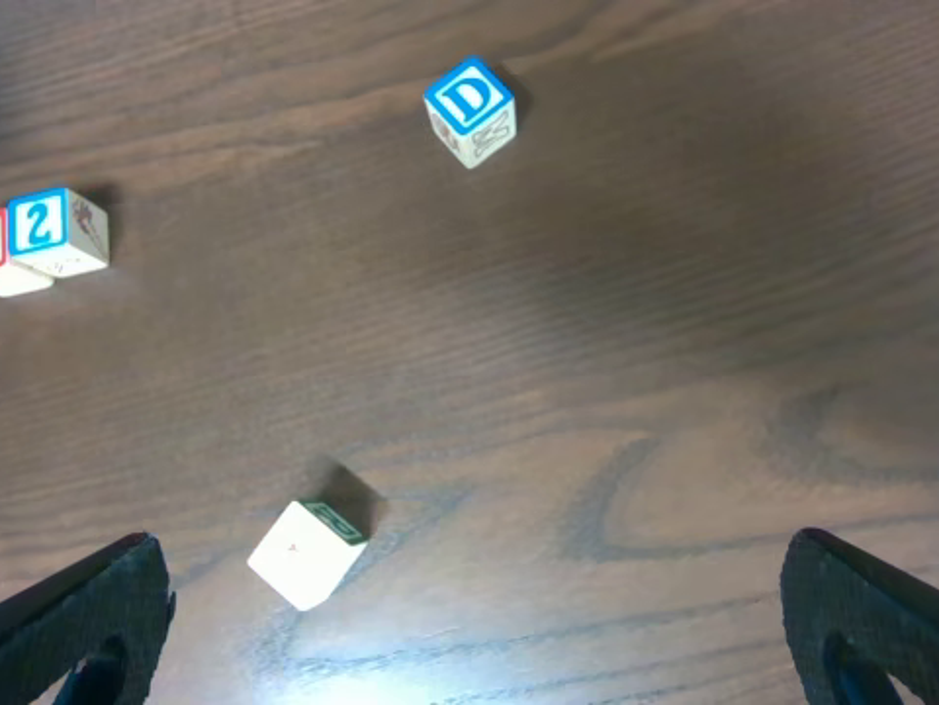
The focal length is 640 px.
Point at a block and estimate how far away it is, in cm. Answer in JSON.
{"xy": [468, 100], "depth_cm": 27.6}
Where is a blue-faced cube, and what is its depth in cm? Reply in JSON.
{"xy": [61, 235], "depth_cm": 28.4}
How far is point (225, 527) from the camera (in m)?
0.28
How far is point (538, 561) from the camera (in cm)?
26.2
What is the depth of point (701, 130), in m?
0.29
